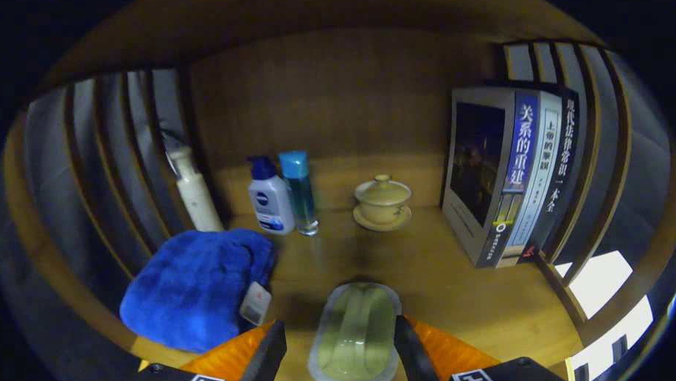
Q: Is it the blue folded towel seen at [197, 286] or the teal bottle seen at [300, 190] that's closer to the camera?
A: blue folded towel
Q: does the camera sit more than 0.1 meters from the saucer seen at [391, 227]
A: yes
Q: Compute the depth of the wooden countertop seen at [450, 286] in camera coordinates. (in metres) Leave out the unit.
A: 0.240
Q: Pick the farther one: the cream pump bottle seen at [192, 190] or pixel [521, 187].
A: cream pump bottle seen at [192, 190]
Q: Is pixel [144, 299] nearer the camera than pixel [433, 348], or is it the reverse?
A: pixel [433, 348]
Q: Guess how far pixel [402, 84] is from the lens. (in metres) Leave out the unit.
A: 0.336
